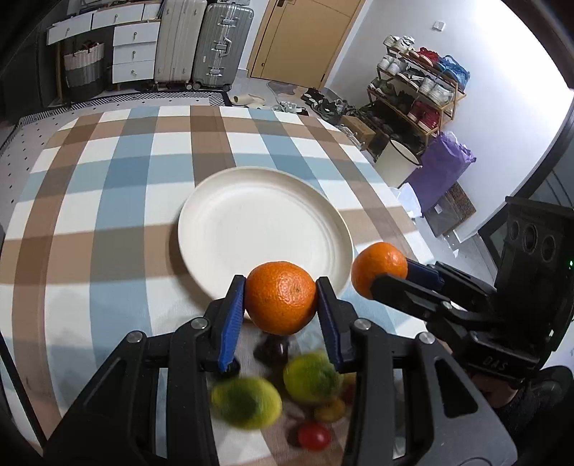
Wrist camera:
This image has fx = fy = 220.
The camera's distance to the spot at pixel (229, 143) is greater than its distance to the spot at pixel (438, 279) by 209 millimeters.
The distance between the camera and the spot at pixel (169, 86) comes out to 1272 millimeters.
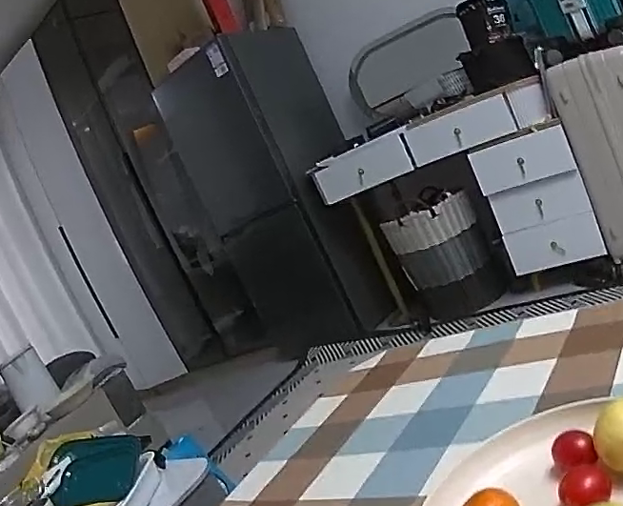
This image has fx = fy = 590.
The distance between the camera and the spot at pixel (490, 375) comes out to 539 millimeters.
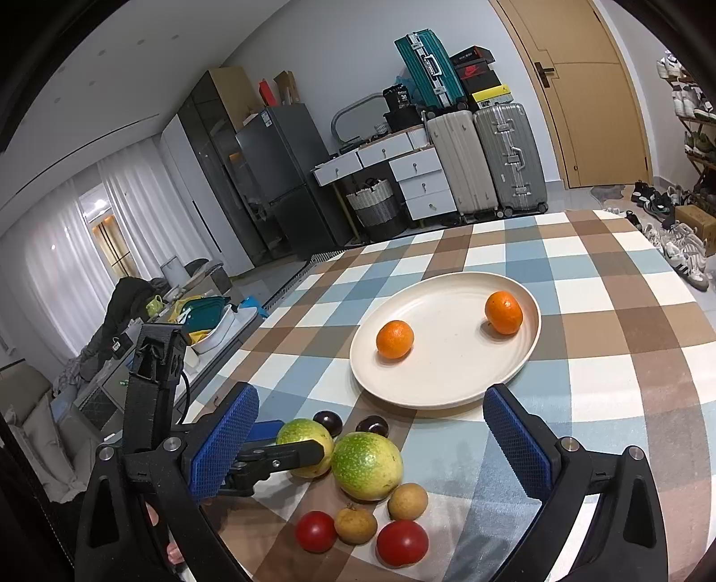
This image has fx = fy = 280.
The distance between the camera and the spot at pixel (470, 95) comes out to 1284 millimeters.
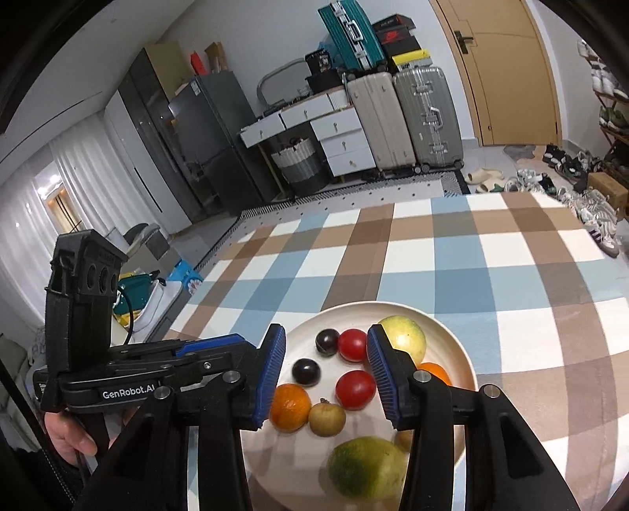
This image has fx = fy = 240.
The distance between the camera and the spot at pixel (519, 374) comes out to 137 millimeters.
